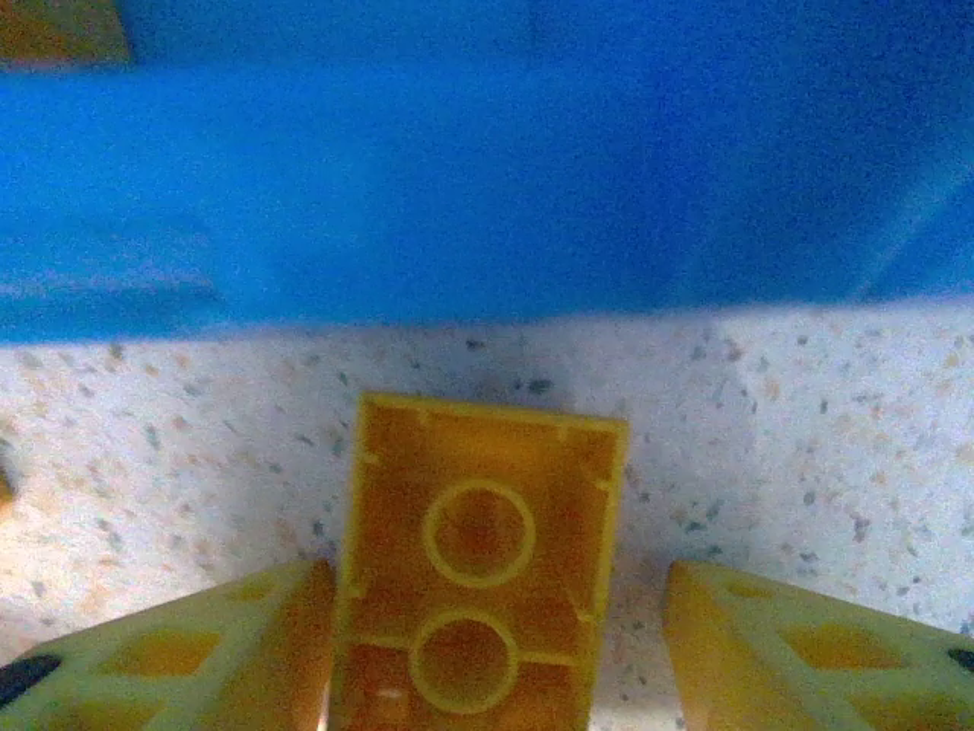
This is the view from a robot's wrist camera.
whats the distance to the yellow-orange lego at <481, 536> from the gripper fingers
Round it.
0.01 m

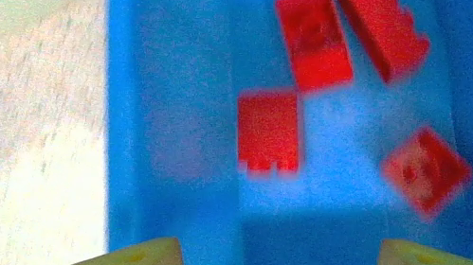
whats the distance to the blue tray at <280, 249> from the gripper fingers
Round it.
0.13 m

